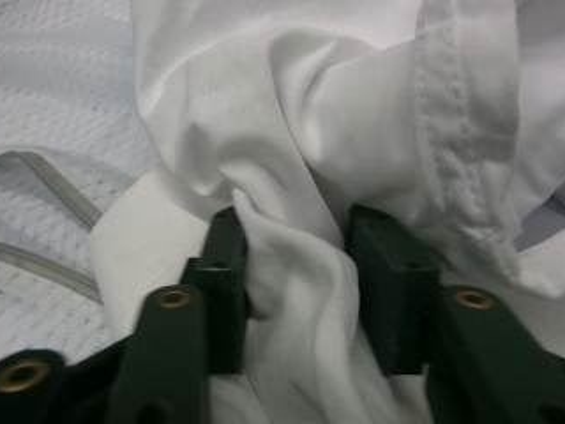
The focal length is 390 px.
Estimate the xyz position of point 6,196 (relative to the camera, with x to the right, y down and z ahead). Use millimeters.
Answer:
(-107, -6, 143)

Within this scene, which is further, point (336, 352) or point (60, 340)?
point (60, 340)

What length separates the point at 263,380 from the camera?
0.263ft

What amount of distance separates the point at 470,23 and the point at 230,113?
4.9cm

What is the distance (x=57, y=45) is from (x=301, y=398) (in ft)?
0.669

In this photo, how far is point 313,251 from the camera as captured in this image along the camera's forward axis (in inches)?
3.17

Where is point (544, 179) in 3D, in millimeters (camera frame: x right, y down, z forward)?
(60, -8, 90)

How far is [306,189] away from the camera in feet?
0.288

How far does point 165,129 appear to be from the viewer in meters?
0.101

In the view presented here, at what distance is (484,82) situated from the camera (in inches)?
2.73

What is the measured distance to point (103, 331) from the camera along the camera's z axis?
96 millimetres

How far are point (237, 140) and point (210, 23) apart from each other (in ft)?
0.149

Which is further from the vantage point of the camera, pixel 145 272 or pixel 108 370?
pixel 145 272

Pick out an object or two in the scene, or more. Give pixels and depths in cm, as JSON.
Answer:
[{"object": "crumpled white garment", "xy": [290, 106], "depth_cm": 8.6}]

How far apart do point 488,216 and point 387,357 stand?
0.113ft

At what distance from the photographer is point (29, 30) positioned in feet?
0.653

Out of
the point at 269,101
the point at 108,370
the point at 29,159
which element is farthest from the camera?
the point at 29,159

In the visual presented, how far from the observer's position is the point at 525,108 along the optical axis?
103mm
